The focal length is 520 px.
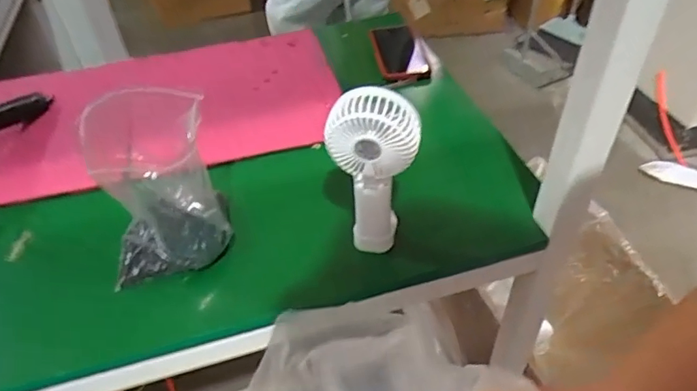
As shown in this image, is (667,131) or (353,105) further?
(667,131)

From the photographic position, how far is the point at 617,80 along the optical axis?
0.453m

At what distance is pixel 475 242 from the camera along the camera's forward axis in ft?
2.018

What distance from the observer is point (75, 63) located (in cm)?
169.7

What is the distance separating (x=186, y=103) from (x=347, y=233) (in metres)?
0.234

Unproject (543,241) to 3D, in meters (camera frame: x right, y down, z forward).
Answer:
(0.223, 0.053, 0.600)

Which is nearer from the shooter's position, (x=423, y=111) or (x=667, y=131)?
(x=423, y=111)

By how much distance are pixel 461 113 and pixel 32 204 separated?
633mm

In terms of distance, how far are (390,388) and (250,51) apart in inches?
25.69

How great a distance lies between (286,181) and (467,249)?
0.789 feet

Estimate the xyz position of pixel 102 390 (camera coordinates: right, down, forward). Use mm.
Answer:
(-251, 200, 536)

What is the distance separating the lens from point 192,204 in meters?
0.560

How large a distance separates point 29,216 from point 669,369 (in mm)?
674

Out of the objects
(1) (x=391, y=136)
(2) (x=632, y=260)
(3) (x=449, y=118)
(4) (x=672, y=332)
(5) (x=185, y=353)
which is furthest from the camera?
(2) (x=632, y=260)

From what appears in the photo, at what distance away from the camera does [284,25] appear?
5.148ft

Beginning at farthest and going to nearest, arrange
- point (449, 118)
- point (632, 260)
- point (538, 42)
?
point (538, 42) > point (632, 260) > point (449, 118)

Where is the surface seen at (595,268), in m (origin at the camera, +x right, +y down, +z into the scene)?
(0.536, 0.159, 1.137)

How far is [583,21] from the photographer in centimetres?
221.0

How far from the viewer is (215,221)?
57.5 centimetres

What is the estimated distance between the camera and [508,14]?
252.5cm

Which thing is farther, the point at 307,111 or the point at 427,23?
the point at 427,23

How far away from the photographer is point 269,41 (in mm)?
910

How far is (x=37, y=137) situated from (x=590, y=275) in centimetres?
108.8
